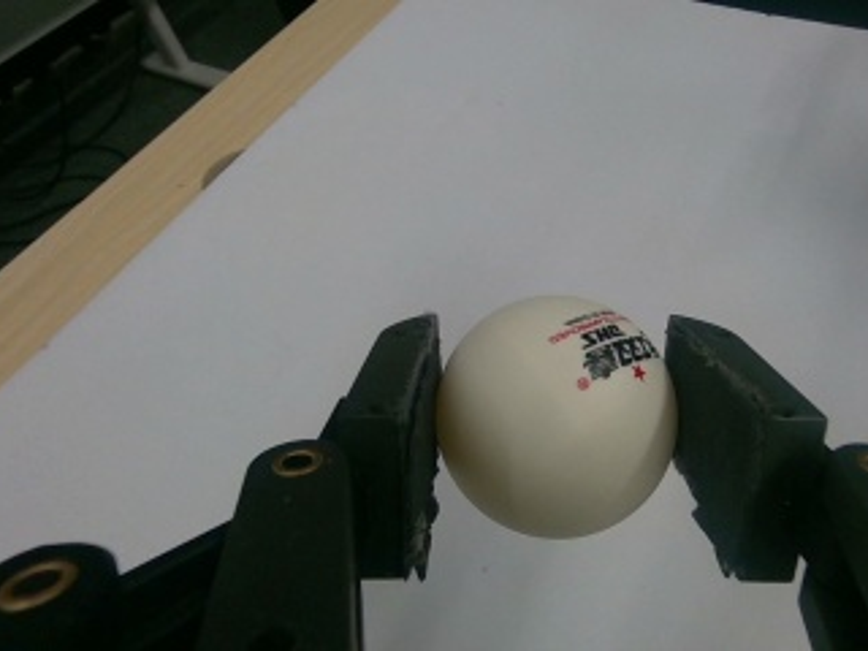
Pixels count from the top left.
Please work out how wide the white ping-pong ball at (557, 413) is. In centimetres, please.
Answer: 3.3 centimeters
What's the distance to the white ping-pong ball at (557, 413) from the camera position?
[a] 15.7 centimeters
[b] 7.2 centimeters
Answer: b
